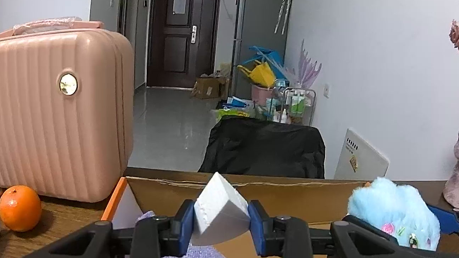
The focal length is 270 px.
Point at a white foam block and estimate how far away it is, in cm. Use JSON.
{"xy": [220, 210], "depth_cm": 12.4}
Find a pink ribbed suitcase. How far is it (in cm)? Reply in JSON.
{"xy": [43, 105], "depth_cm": 26.5}
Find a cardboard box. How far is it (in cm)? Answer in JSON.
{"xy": [319, 202], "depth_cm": 33.3}
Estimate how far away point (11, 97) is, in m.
0.257
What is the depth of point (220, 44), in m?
4.332
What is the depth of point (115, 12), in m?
2.686
